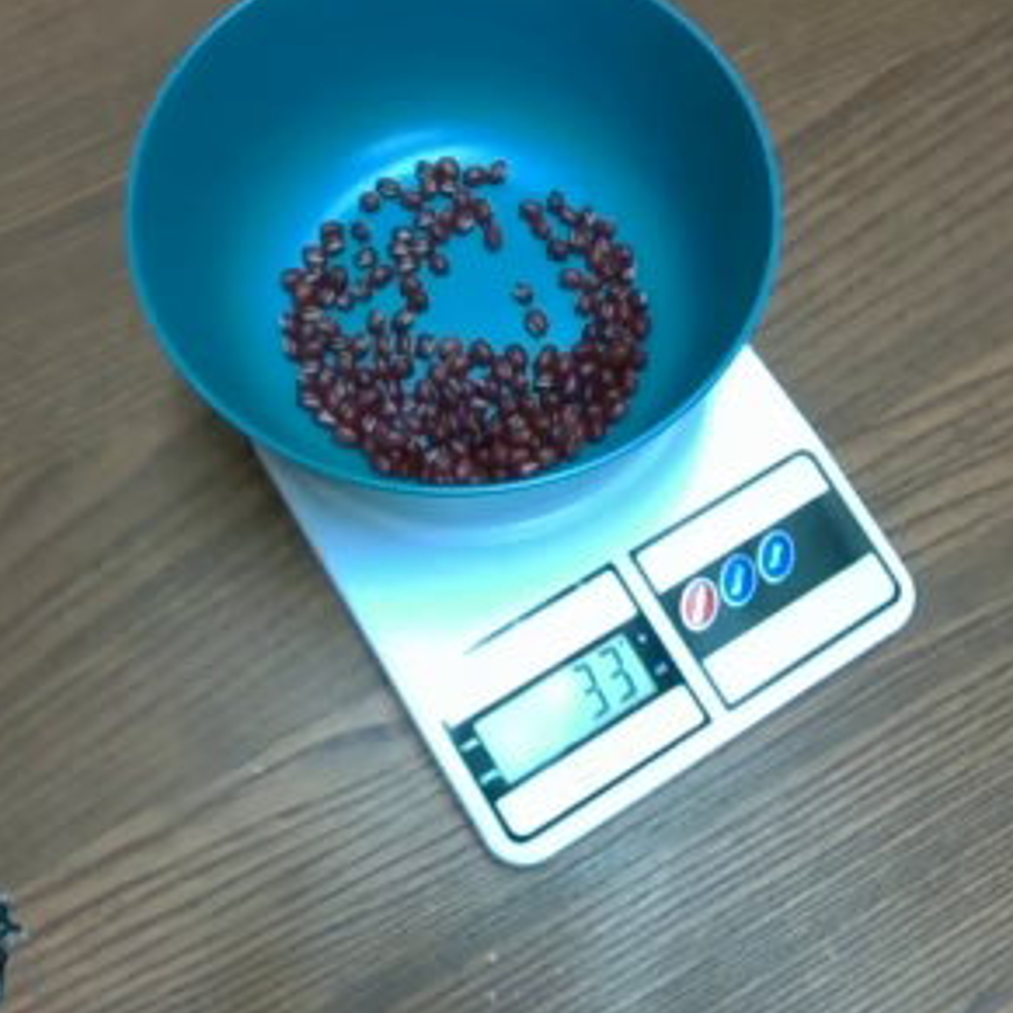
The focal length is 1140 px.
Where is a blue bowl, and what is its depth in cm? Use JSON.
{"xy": [471, 50], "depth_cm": 34.2}
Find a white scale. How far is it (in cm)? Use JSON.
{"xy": [603, 614], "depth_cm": 33.7}
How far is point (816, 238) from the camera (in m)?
0.409
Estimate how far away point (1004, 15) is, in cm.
44.9
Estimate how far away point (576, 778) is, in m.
0.325
